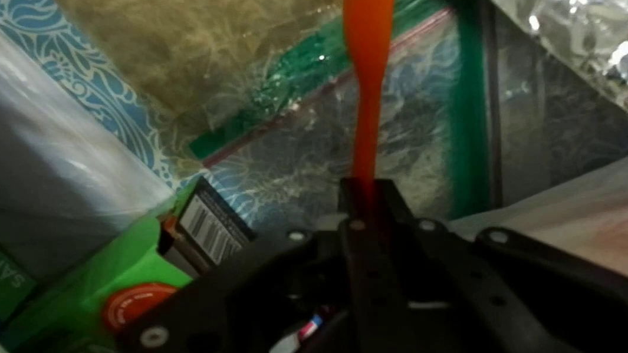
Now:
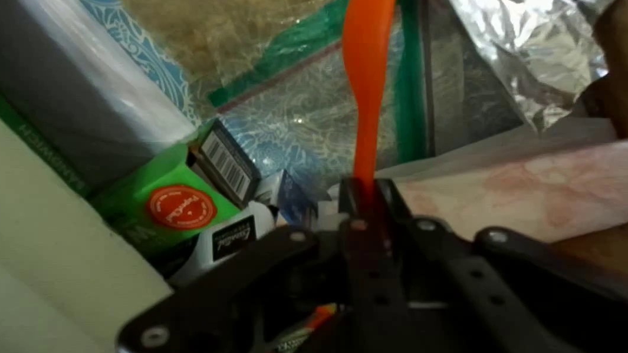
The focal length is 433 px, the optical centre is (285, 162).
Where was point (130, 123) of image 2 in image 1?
[81, 191]
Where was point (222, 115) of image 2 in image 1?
[209, 170]
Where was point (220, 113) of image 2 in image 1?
[205, 168]
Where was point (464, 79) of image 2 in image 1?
[544, 100]
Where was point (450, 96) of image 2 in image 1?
[523, 123]
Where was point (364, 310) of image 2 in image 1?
on the gripper
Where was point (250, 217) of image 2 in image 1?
hidden
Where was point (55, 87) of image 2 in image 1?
out of view
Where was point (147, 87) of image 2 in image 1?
[102, 140]
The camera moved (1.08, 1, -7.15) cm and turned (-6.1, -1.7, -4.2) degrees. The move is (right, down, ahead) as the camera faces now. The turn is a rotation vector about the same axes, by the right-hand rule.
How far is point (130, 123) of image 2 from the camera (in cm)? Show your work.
Match in image 1: (81, 191)
Lens distortion: small
Without the rotation = (81, 191) rotated by (6.1, 1.7, 4.2) degrees = (97, 130)
Disparity in x = 97 - 130 = -33 px
Pixels from centre = 97 - 285 = -188 px
Depth = (focal length · move right - pixels from centre · move ahead) / disparity = (433 · 1.08 - (-188) · (-7.15)) / (-33) = (467.64 - 1344.2) / (-33) = -876.56 / (-33) = 26.6 cm
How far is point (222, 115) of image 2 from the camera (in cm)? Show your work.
Match in image 1: (209, 170)
Lens distortion: small
Without the rotation = (209, 170) rotated by (6.1, 1.7, 4.2) degrees = (223, 119)
Disparity in y = 119 - 115 = 4 px, too small to triangulate
Depth ≈ 26.2 cm
